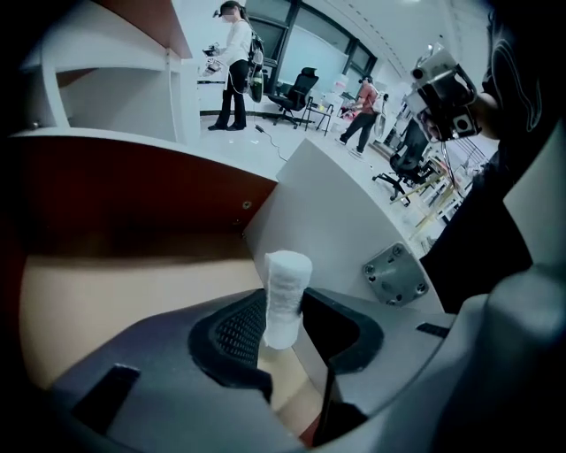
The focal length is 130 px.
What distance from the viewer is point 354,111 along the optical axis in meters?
2.833

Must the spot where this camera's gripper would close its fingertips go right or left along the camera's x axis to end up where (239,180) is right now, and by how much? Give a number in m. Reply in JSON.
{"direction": "left", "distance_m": 0.058}

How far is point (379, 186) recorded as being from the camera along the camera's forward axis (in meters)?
1.835

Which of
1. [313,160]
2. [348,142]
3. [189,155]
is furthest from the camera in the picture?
[348,142]

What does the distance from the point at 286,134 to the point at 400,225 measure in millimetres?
2074

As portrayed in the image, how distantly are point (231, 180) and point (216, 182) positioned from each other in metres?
0.017

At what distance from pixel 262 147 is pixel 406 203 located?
2380 millimetres

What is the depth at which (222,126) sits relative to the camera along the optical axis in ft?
4.799

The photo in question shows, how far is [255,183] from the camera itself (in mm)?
157

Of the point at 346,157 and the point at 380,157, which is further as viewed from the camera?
the point at 380,157

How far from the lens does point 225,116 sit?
139.7cm

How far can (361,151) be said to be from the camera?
2.400 m

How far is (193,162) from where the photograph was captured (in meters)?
0.103

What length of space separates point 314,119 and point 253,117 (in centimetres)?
147.9

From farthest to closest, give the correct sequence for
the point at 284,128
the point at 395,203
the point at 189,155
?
the point at 284,128 → the point at 395,203 → the point at 189,155

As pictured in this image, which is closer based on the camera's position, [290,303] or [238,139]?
[290,303]

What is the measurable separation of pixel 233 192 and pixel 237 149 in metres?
1.422

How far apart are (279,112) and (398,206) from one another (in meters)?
2.837

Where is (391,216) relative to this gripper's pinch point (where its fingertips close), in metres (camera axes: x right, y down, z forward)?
(1.355, -0.188, 1.303)

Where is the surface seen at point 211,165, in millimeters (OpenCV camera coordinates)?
(-70, -60, 115)

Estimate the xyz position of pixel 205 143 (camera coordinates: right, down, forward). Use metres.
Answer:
(-0.869, -0.935, 1.233)

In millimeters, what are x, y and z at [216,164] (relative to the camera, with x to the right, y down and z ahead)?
(-65, -61, 115)

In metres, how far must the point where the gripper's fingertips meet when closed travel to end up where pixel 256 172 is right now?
0.131

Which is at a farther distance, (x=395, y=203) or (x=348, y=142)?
(x=348, y=142)

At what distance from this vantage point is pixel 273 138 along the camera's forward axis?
164.3 centimetres

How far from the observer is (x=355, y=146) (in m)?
2.702
